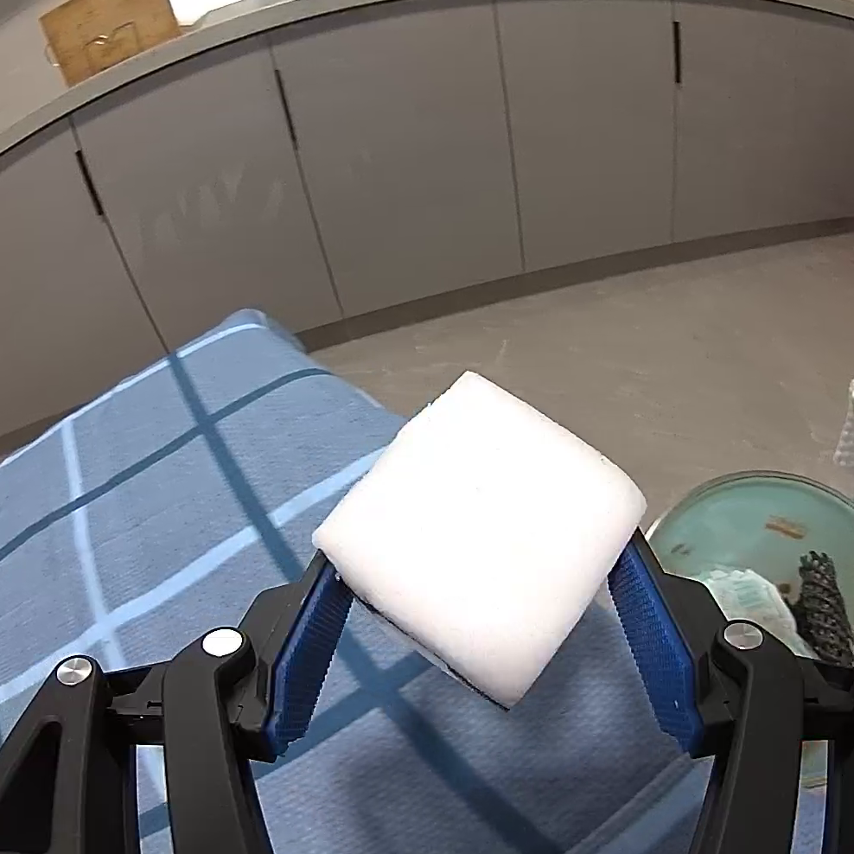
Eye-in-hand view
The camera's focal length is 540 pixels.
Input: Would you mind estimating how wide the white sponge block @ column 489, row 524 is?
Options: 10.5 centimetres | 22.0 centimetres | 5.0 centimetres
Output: 5.0 centimetres
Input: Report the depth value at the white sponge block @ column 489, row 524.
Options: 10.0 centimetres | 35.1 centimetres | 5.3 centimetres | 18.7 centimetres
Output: 10.0 centimetres
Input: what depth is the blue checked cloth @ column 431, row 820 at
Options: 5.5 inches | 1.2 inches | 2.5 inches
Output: 5.5 inches
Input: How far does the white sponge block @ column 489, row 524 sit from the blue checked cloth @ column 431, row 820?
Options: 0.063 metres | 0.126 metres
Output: 0.126 metres
